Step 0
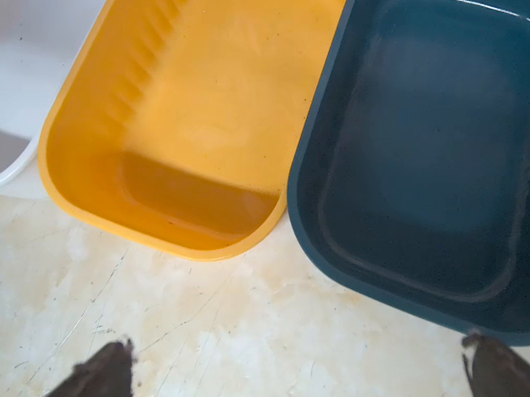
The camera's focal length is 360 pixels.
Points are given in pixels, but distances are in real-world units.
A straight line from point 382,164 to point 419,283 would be 8.2 cm long.
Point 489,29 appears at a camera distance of 26.5 cm.
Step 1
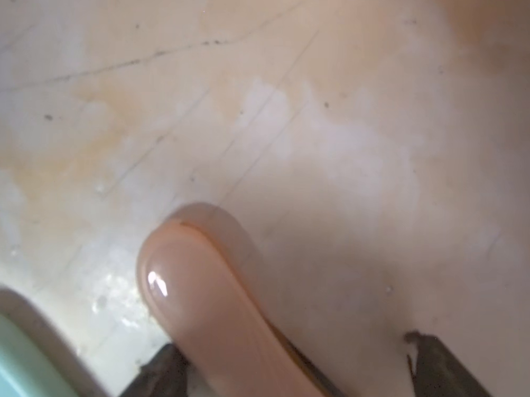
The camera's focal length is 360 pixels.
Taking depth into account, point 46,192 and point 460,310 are 12.1 cm apart.
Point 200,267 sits 9.7 cm from the camera.
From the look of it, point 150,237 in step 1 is 9.9 cm from the camera.
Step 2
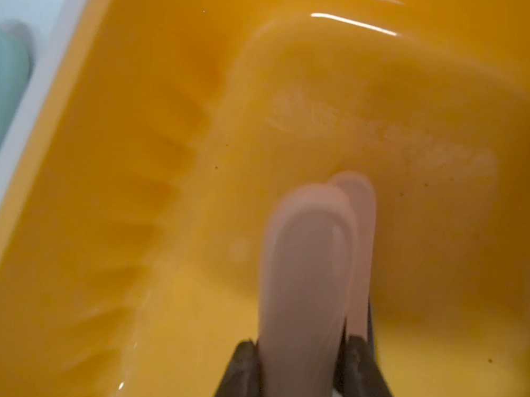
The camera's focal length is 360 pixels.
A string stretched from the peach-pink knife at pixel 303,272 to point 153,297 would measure 8.3 cm.
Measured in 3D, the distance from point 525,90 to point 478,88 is 1.6 cm.
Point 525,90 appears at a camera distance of 12.5 cm.
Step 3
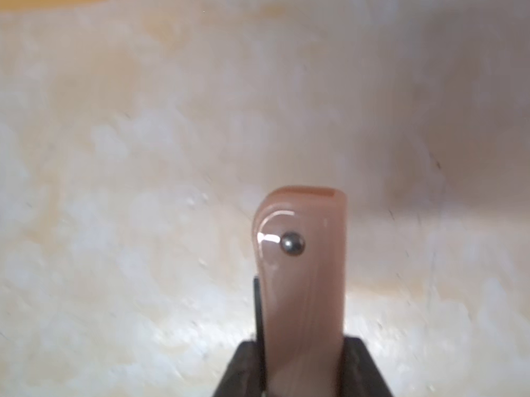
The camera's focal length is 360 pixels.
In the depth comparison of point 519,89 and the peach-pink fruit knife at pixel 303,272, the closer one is the peach-pink fruit knife at pixel 303,272.
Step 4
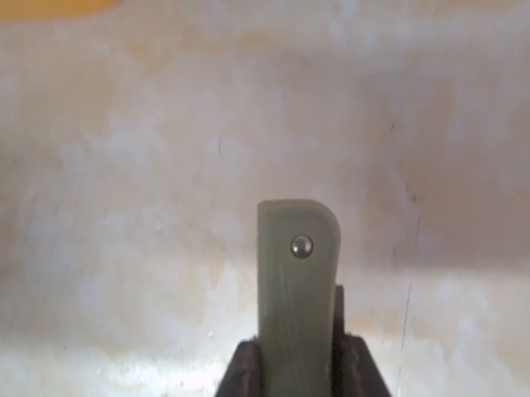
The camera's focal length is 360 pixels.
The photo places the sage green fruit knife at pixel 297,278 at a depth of 9.3 cm.
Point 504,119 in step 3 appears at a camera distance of 14.9 cm.
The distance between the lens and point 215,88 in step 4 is 17.2 cm.
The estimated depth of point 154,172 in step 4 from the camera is 17.8 cm.
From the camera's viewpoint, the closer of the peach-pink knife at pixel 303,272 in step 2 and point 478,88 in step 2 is the peach-pink knife at pixel 303,272 in step 2.
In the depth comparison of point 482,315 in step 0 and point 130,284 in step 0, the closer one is point 482,315 in step 0.
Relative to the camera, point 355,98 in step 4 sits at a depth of 16.2 cm.
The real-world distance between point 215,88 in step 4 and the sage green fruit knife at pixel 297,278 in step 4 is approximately 11.0 cm.
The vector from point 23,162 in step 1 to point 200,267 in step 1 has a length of 5.3 cm.
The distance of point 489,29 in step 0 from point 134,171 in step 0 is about 30.6 cm.
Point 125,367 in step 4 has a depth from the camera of 18.4 cm.
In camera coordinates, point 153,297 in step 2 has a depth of 15.0 cm.
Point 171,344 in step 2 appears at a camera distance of 14.8 cm.
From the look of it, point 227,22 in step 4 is 17.0 cm from the camera.
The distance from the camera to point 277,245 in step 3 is 7.9 cm.
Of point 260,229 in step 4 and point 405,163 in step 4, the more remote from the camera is point 405,163 in step 4.
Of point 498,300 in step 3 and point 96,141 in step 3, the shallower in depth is point 498,300 in step 3.
